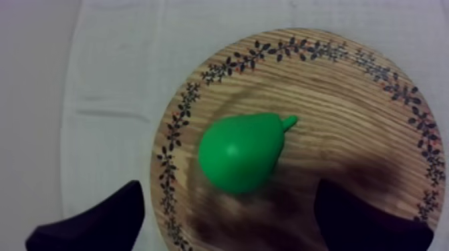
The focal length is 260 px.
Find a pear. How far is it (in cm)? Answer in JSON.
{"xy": [240, 153], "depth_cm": 22.2}
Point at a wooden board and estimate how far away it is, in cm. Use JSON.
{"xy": [354, 113], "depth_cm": 23.1}
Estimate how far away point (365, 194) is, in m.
0.224
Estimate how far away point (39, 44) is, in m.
0.358
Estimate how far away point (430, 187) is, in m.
0.188
